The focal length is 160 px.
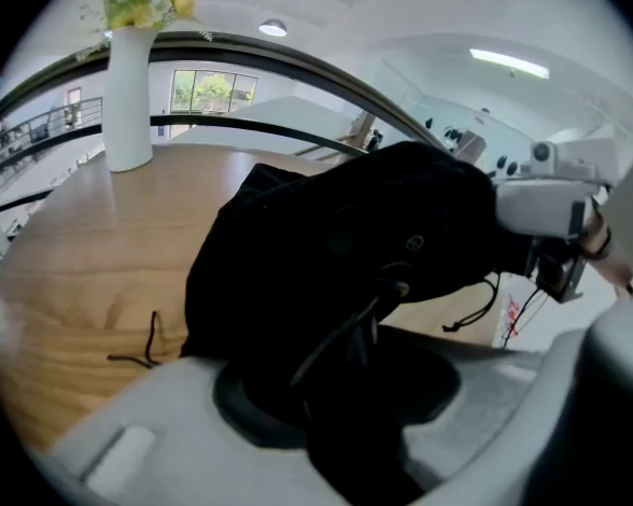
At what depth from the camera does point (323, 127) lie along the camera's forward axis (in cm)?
169.3

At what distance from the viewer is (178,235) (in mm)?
144

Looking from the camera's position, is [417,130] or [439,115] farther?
[439,115]

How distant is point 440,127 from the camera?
234.1 cm

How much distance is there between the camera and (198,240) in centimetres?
15.0

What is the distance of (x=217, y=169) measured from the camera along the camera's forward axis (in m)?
0.260

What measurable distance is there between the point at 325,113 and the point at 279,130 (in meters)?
1.790

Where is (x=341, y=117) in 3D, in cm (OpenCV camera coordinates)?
(30.6, -177.7, 173.7)

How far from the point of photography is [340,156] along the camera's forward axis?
212.5 cm

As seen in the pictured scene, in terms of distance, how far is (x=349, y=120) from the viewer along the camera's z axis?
1.793 meters

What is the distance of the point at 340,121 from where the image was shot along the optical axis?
1749mm

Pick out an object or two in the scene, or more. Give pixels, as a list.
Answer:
- drawstring (148,349)
- hair dryer (350,328)

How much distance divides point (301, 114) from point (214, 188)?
195.8 cm

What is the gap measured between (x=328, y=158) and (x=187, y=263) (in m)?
2.405

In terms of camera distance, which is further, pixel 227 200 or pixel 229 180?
pixel 229 180

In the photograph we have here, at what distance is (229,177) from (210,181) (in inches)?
1.44

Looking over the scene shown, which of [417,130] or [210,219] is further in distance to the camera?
[417,130]

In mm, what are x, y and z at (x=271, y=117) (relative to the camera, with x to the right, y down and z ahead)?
(-493, -1413, 1385)
